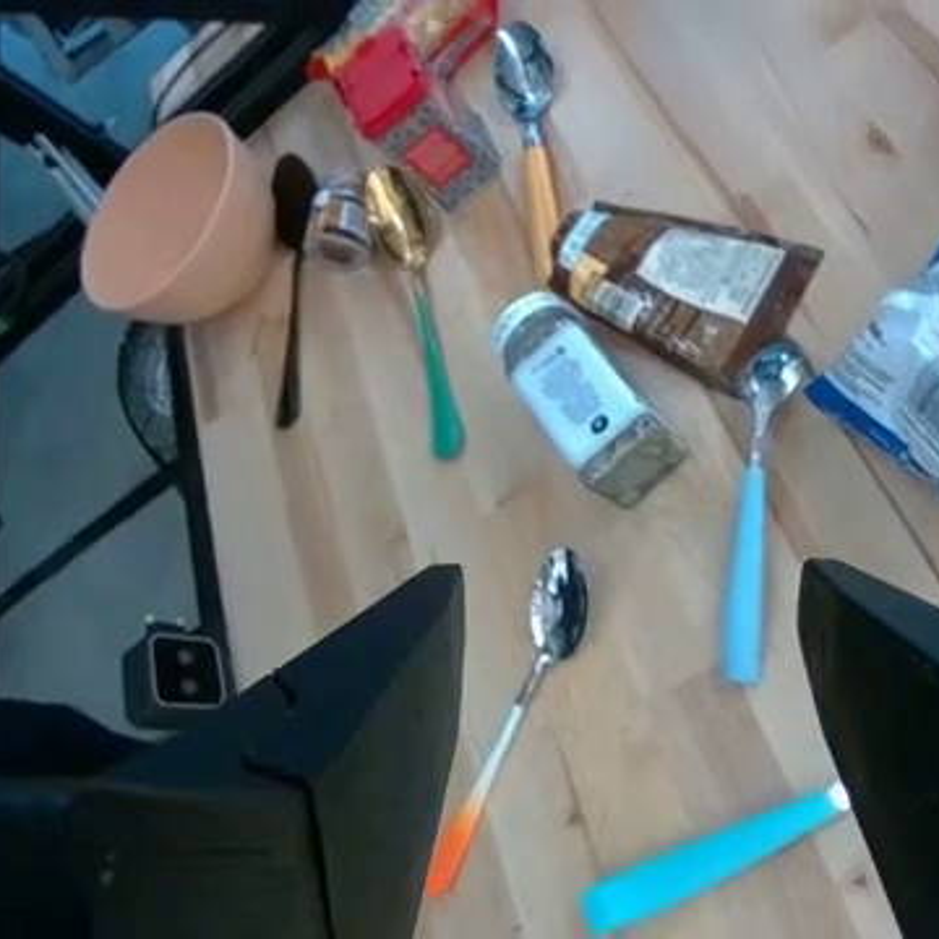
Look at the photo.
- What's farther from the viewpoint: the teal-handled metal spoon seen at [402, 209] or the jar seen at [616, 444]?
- The teal-handled metal spoon.
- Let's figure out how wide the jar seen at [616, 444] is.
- About 43 millimeters.
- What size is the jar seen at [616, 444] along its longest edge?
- About 114 millimeters.
